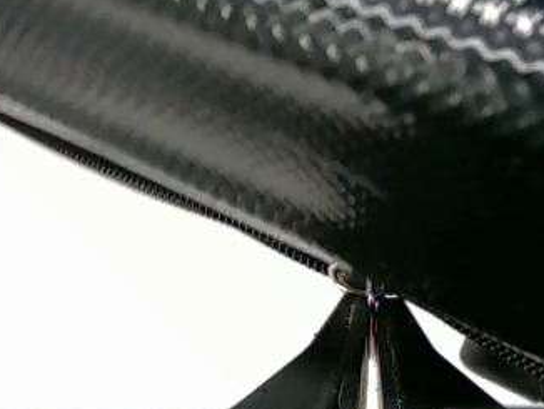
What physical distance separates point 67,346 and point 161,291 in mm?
48

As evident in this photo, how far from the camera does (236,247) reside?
26.8 centimetres

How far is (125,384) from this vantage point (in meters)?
0.28

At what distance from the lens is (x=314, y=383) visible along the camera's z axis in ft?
0.30

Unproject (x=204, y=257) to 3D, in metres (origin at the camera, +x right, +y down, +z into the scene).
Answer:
(-0.026, 0.022, 0.272)

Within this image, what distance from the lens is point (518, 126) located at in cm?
6.6

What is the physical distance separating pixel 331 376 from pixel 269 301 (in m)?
0.17

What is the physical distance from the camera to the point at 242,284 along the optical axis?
10.41 inches

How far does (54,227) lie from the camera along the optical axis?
0.980ft

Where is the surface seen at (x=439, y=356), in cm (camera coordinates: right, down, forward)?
(2.6, 2.4, 9.9)

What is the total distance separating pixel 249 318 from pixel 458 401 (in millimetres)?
183

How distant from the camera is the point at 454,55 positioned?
0.07 meters

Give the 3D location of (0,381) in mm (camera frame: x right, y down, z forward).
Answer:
(-113, 75, 296)

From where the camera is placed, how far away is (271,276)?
0.857 ft

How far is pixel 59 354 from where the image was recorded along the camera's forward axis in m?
0.29
